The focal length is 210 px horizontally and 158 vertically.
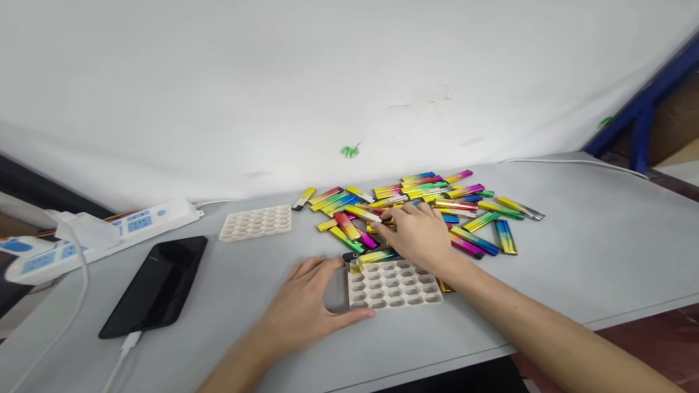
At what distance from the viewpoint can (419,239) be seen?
0.895 ft

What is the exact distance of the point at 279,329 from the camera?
0.24m

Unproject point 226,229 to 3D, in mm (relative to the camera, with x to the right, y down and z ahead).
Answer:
(-218, 77, 415)

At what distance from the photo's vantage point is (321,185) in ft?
1.63

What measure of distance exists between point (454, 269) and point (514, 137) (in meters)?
0.42

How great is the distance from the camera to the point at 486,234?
0.34m

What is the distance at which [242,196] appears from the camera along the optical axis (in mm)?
486

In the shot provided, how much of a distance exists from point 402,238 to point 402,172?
0.26 m

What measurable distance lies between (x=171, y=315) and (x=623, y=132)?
1.00 metres

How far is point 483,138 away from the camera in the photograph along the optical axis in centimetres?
43.4

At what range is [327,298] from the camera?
30.1cm

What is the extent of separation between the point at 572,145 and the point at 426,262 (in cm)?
58.8

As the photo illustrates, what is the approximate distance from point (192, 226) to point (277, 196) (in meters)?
0.17

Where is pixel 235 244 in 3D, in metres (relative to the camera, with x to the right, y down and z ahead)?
(-0.191, 0.108, 0.392)

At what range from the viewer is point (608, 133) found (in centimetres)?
46.5

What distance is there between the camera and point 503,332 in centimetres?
21.5

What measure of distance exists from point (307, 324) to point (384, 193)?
29.8cm

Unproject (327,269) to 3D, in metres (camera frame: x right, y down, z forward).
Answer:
(-0.025, 0.117, 0.272)
